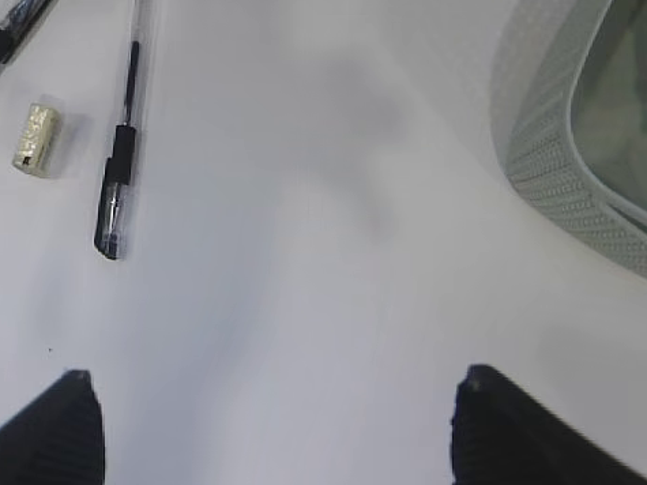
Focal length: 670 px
(1) Is the small yellowish eraser to your left, gripper-wise? Return JSON.
Solution: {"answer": true}
(2) Robot self-check: advance 40cm in gripper direction; still short of the small yellowish eraser? Return JSON.
Solution: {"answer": false}
